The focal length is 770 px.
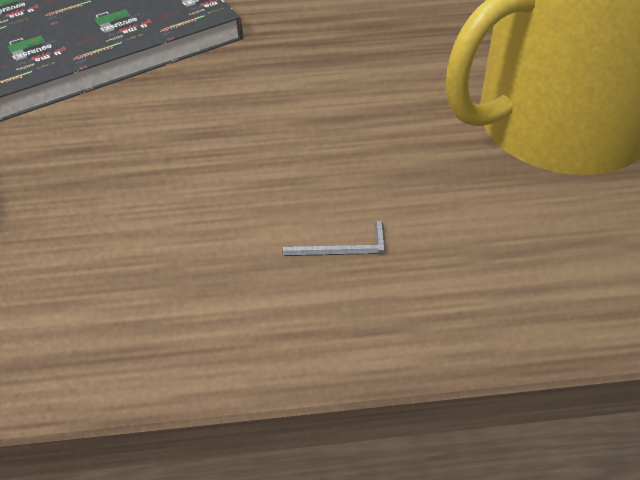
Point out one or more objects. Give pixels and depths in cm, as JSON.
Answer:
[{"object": "hex key", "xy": [343, 249], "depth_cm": 33.6}]

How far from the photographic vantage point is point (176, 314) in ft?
1.045

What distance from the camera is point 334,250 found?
33.6 centimetres

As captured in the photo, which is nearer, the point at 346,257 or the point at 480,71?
the point at 346,257

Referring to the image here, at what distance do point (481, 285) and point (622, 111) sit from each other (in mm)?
102

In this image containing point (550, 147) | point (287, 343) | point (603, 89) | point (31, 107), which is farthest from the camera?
point (31, 107)

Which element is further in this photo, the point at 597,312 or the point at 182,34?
the point at 182,34

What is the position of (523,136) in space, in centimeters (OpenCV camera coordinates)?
(9.7, -4.9, 36.7)

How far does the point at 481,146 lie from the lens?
38.5cm

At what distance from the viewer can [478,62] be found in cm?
43.1

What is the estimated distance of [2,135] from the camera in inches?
15.60

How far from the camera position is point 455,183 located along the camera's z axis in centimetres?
36.7

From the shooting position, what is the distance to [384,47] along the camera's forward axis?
1.452ft

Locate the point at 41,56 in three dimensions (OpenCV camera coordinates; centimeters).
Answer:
(-15.1, -9.9, 41.7)

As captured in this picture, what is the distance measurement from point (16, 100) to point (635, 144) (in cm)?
31.1

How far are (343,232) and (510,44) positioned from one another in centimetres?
11.3

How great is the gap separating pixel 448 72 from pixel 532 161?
0.071 metres

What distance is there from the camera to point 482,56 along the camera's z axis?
435 millimetres
